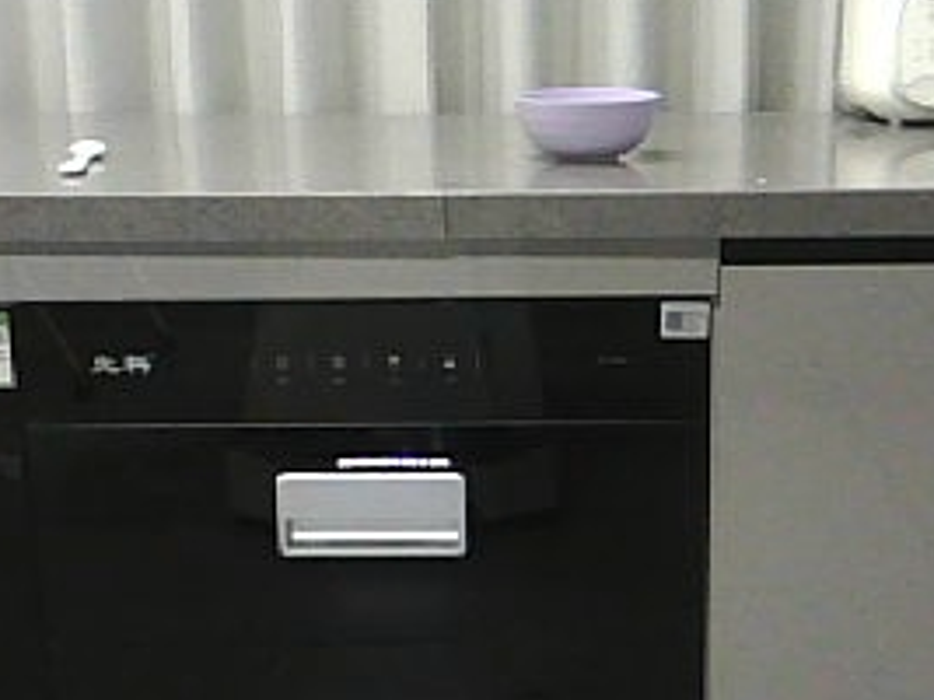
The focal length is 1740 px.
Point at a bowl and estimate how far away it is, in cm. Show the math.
Location: (582, 124)
Edge pixels: (526, 124), (648, 124)
Span in pixels = 648 - 526 = 122 px
True span: about 10.8 cm
Depth = focal length * true span / span in pixels = 1740 * 10.8 / 122 = 154.0 cm
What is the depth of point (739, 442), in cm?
146.8
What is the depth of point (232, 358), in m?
1.447
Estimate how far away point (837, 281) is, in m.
1.421
